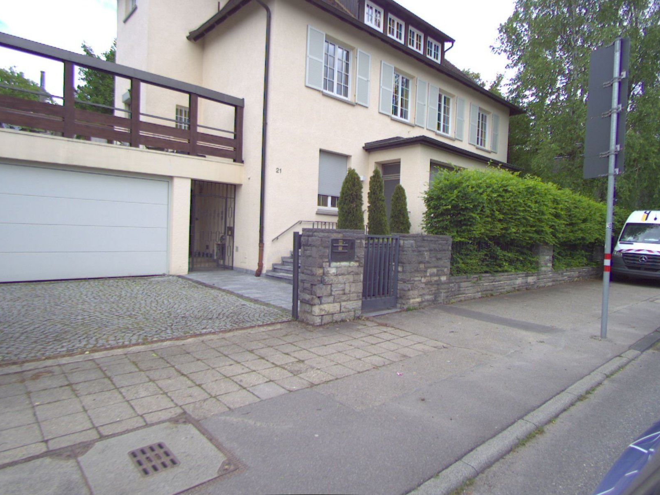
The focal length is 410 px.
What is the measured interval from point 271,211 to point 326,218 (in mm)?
2039

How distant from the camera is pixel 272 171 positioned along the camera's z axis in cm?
1102

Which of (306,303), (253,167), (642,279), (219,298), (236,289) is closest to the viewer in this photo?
(306,303)

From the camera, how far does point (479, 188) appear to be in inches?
349

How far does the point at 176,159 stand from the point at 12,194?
3.67 m

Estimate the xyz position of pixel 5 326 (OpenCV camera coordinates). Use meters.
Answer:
(-4.38, 1.03, 5.37)

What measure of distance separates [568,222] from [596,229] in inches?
87.0

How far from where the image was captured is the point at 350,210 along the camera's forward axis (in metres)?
10.0

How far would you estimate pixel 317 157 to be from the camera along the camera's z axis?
39.7 ft

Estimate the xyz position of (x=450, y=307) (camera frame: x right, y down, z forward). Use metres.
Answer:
(2.32, 1.12, 7.99)

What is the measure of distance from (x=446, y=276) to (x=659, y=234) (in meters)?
11.8

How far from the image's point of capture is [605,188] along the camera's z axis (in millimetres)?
19241

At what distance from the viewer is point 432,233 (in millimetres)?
8334

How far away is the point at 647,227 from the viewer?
15.7m

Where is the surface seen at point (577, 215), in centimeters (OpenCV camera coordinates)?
(746, -93, 1267)

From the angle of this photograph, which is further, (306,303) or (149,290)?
(149,290)

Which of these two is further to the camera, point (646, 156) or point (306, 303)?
point (646, 156)

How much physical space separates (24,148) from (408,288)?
8.36 meters

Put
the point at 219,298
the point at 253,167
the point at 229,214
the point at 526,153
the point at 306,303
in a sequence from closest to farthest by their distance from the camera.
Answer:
the point at 306,303, the point at 219,298, the point at 253,167, the point at 229,214, the point at 526,153

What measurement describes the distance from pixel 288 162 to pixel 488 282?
5.99 m

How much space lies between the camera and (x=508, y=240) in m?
11.0

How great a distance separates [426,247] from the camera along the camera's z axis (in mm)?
8037

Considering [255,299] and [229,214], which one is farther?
[229,214]
